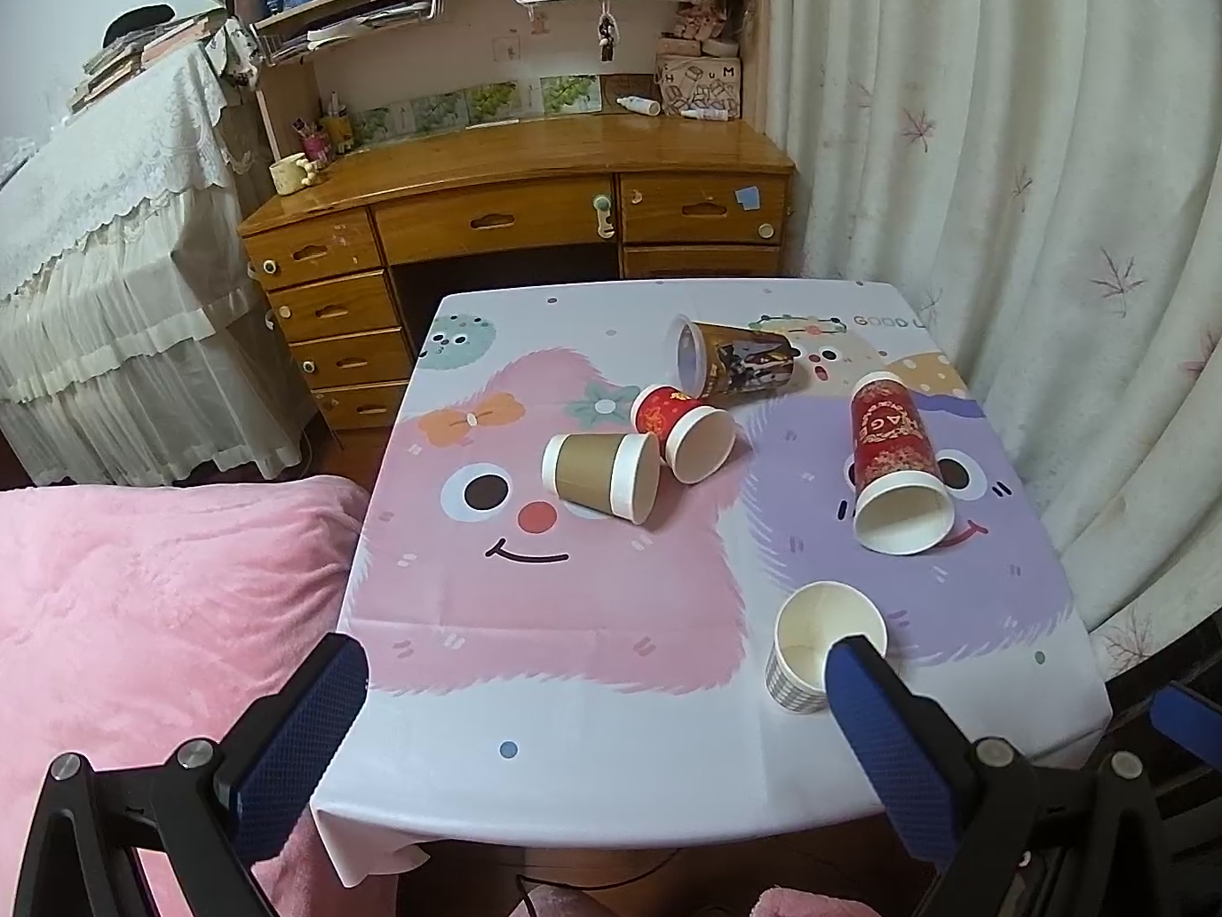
width across the brown cup located at (606, 473) (cm): 7.1
depth reading for the printed cup located at (902, 497) (cm): 45.6
length of the brown cup located at (606, 473) (cm): 11.0
